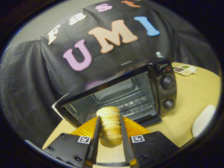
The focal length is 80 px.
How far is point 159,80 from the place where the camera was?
0.490 ft

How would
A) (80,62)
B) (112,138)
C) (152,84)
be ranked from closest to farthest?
(112,138) < (152,84) < (80,62)

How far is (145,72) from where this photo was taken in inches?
6.07

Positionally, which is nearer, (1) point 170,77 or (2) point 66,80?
(1) point 170,77

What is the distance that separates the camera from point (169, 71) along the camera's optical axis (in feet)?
0.465

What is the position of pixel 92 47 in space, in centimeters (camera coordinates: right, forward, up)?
(-17.1, 58.5, 37.3)

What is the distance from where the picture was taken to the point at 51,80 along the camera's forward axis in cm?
70.6

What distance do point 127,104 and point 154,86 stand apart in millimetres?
182

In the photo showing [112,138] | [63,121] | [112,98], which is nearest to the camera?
[112,138]

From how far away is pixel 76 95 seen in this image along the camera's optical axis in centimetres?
17.3

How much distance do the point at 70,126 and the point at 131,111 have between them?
0.391 meters

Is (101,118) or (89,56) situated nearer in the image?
(101,118)

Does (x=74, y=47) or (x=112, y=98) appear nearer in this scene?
(x=112, y=98)

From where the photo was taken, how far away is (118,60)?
24.44 inches

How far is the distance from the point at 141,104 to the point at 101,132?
0.222 metres

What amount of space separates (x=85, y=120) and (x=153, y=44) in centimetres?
78.9

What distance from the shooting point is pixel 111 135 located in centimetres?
9.3

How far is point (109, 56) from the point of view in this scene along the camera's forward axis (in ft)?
2.008

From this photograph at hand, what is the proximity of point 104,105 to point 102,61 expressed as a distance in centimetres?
44.2

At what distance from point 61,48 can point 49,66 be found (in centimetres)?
31.0

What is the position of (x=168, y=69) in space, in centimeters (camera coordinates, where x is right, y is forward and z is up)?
(13.5, 14.1, 4.2)

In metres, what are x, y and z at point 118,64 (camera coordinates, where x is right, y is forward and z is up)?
(0.059, 0.636, 0.195)

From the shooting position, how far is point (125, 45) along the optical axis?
0.562 meters
